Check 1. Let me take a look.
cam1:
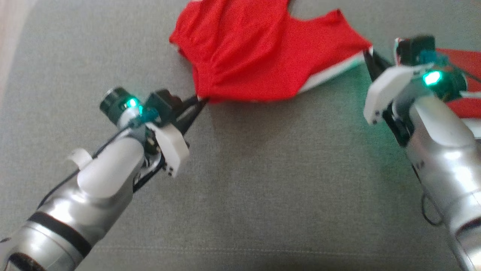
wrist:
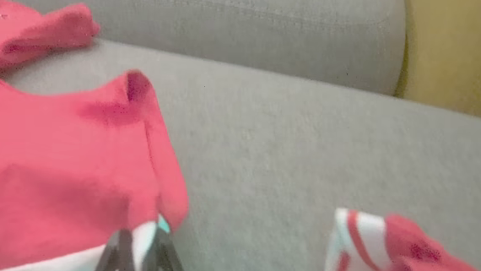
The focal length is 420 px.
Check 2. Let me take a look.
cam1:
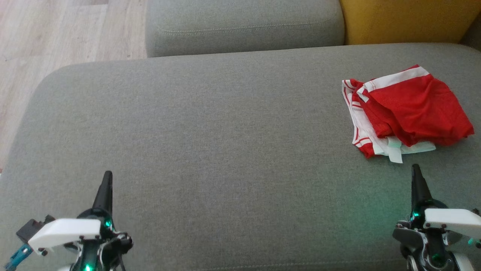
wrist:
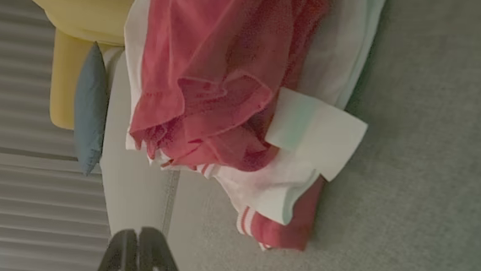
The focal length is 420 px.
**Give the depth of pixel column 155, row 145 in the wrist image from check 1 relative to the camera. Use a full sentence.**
The z-distance from the camera to pixel column 155, row 145 in the wrist image from check 1 is 17.7 cm.

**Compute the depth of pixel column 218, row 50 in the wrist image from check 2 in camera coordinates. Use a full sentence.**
The distance between the lens and pixel column 218, row 50 in the wrist image from check 2 is 16.8 cm.

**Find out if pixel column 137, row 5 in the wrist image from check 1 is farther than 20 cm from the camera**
Yes

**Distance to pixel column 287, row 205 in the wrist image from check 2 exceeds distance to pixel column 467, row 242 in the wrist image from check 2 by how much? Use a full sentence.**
Compared with pixel column 467, row 242 in the wrist image from check 2, pixel column 287, row 205 in the wrist image from check 2 is farther from the lens by 4.5 cm.

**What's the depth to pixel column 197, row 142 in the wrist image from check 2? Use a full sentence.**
The estimated depth of pixel column 197, row 142 in the wrist image from check 2 from the camera is 22.2 cm.

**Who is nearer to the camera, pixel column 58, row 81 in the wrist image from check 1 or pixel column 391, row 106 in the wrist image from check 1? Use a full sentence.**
Of pixel column 58, row 81 in the wrist image from check 1 and pixel column 391, row 106 in the wrist image from check 1, the camera is closer to pixel column 58, row 81 in the wrist image from check 1.

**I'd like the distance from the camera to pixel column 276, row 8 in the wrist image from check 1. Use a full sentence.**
The camera sees pixel column 276, row 8 in the wrist image from check 1 at a depth of 44.0 cm.

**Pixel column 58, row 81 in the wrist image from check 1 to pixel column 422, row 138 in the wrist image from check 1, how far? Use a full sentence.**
The Euclidean distance from pixel column 58, row 81 in the wrist image from check 1 to pixel column 422, row 138 in the wrist image from check 1 measures 21.3 cm.

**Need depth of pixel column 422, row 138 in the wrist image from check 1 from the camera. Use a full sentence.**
The depth of pixel column 422, row 138 in the wrist image from check 1 is 27.4 cm.

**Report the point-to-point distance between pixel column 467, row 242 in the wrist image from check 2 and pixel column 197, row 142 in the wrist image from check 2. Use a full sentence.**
The segment joining pixel column 467, row 242 in the wrist image from check 2 and pixel column 197, row 142 in the wrist image from check 2 has a length of 12.4 cm.

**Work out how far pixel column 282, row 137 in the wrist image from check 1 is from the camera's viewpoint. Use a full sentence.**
Pixel column 282, row 137 in the wrist image from check 1 lies at roughly 24.8 cm from the camera.

